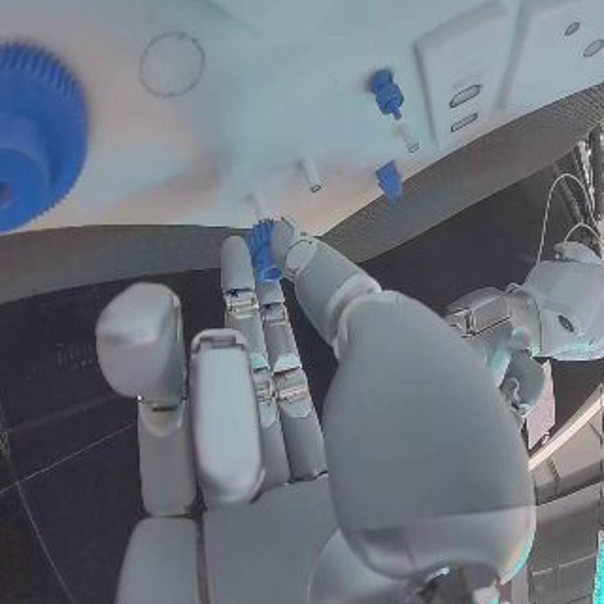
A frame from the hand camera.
[INFO] depth of point [184, 168]: 4.8 inches.
[INFO] point [306, 151] distance from point [285, 191]: 1.6 inches.
[INFO] lens-to-point [318, 142] distance: 6.0 inches.
[INFO] estimated 3D distance, point [127, 165] to point [201, 102]: 1.6 inches.
[INFO] distance camera to point [285, 191]: 7.7 inches.
[INFO] d(point [404, 93], point [318, 142]): 2.3 inches.
[INFO] point [306, 151] range from camera: 6.2 inches.
